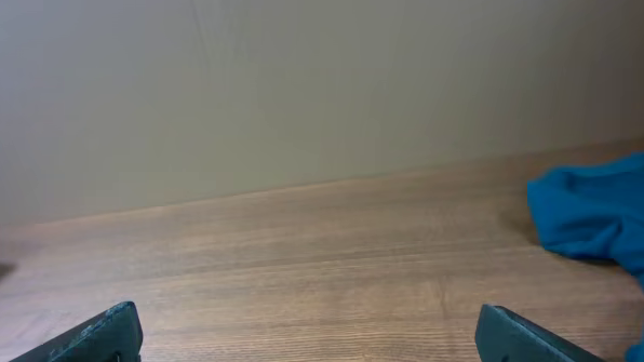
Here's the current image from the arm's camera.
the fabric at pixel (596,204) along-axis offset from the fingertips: 239 mm
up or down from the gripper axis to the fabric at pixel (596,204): down
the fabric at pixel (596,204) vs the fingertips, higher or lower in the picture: higher
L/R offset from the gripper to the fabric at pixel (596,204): right: 277 mm
